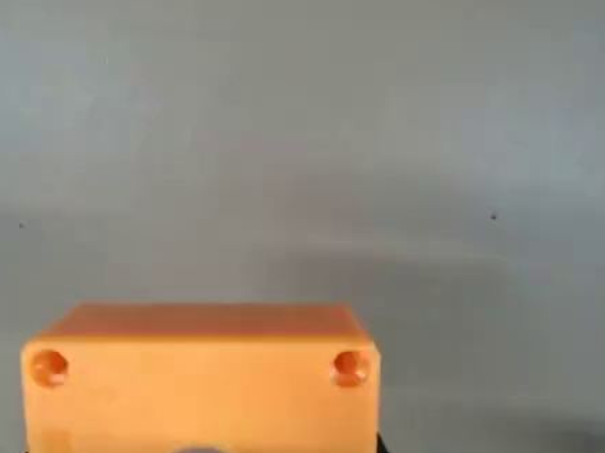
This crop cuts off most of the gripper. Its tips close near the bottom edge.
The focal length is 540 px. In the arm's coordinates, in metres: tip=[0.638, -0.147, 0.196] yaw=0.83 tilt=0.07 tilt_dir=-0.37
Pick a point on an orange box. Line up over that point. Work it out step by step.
Orange box: pixel (132, 384)
Where the gripper would land: (214, 445)
Error right in the image: about -0.016 m
Error up in the image: about 0.033 m
Image right, in the arm's axes = (cos(yaw), sin(yaw)) = (cos(0.83), sin(0.83)) = (0.675, 0.738)
Image up, in the arm's axes = (-sin(yaw), cos(yaw)) = (-0.738, 0.675)
Move = error right * image right + error up * image up = -0.016 * (0.675, 0.738) + 0.033 * (-0.738, 0.675) = (-0.035, 0.010) m
New position = tip + move = (0.638, -0.147) + (-0.035, 0.010) = (0.603, -0.137) m
Length of the move = sqrt((-0.035)^2 + 0.010^2) = 0.036 m
Lined up before moving (within 0.02 m)? 0.036 >= 0.02, so no
